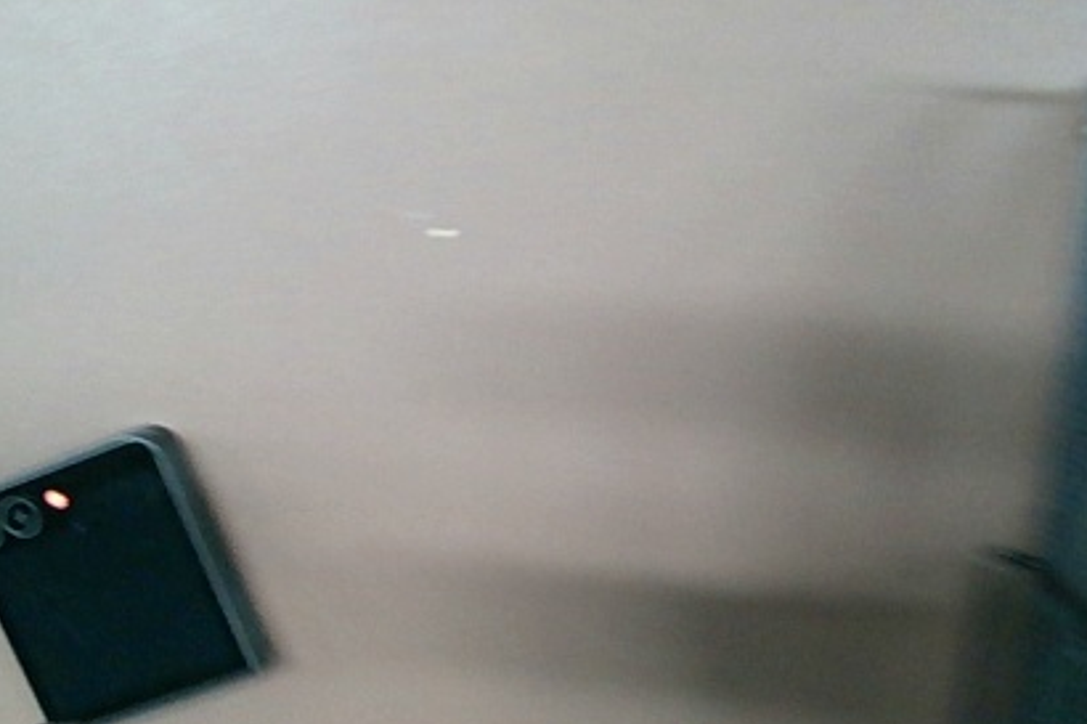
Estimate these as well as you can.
gripper aperture needed for the small squarish black phone, in meters? roughly 0.074m
